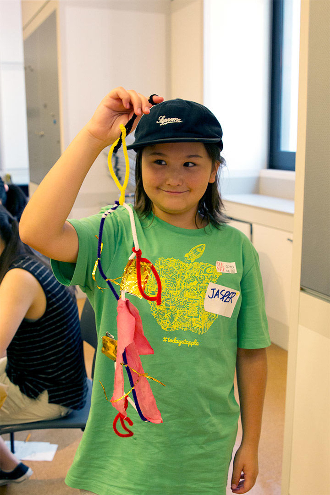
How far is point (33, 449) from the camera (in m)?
2.033
